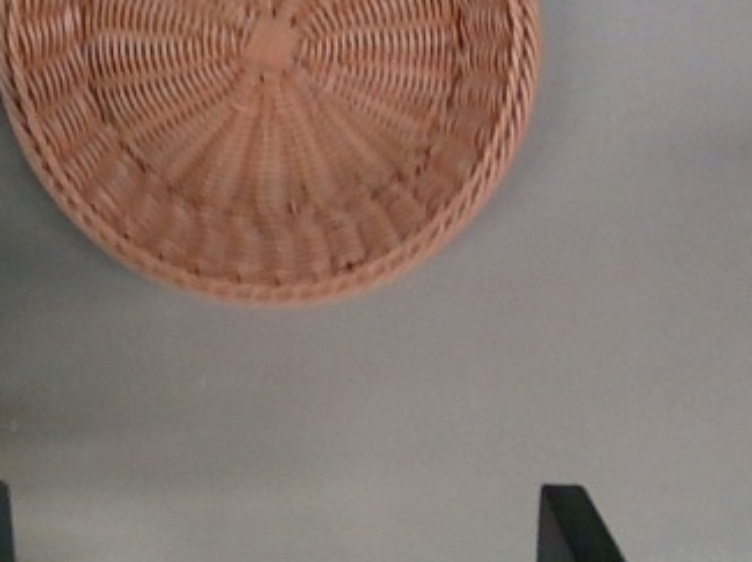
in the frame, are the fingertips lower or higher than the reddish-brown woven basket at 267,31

lower

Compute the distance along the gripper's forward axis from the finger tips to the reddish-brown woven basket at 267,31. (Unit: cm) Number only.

37.2

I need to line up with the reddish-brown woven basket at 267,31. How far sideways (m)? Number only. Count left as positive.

+0.032

